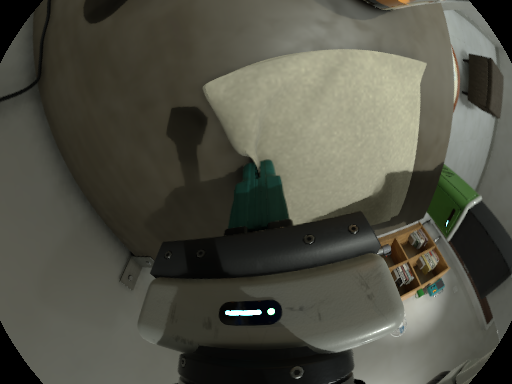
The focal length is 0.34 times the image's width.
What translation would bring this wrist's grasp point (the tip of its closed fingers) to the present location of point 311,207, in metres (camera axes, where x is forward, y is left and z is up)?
(0.022, -0.054, -0.031)

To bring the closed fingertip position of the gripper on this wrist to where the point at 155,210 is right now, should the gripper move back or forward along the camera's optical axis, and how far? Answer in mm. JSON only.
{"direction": "forward", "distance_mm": 31}

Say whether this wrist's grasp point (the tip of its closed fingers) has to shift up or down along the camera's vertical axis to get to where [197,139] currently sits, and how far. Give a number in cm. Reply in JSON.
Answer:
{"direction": "up", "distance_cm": 2.9}

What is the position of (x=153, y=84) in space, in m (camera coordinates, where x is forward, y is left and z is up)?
(0.104, 0.084, 0.088)

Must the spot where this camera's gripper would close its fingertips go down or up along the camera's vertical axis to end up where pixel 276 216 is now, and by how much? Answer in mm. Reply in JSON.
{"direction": "down", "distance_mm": 27}

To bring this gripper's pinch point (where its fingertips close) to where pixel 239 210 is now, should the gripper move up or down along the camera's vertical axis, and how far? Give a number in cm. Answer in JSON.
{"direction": "down", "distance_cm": 2.6}

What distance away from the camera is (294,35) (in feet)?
0.28

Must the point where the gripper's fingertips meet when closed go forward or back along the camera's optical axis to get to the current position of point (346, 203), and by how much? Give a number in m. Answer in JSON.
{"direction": "forward", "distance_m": 0.019}

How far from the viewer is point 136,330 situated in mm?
193

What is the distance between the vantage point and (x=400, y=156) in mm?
135

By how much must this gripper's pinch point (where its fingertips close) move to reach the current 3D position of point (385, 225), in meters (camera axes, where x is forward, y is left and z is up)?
(0.047, -0.185, -0.064)

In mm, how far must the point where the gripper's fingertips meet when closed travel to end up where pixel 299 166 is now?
35

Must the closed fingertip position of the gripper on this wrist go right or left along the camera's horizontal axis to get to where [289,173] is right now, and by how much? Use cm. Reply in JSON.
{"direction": "right", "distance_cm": 2.5}

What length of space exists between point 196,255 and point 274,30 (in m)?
0.15

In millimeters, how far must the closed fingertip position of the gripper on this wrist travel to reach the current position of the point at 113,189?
185

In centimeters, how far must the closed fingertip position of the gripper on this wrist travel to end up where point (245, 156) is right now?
2.2

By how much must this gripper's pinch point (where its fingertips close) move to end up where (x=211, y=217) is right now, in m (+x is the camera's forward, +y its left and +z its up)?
(0.035, 0.054, -0.044)

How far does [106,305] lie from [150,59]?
1.117 feet

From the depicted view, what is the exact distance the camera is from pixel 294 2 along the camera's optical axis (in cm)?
6.8

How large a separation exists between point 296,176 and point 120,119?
0.18 meters
